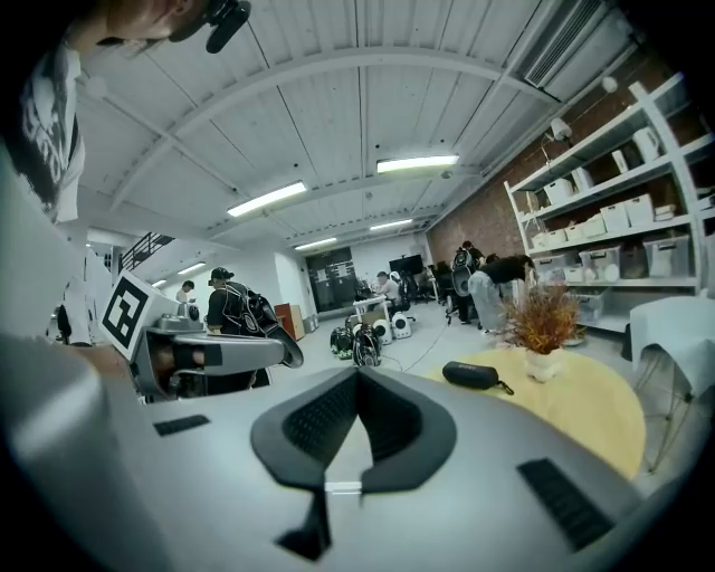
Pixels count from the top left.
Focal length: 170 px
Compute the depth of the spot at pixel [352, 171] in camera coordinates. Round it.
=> About 239cm
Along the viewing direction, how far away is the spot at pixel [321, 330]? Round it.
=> About 452cm
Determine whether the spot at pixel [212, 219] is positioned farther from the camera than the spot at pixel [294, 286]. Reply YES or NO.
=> NO
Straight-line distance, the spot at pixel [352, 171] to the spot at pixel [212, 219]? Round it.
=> About 263cm
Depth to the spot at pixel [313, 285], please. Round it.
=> About 551cm
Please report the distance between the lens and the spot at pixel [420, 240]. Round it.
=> About 528cm
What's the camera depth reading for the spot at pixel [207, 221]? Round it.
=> About 242cm
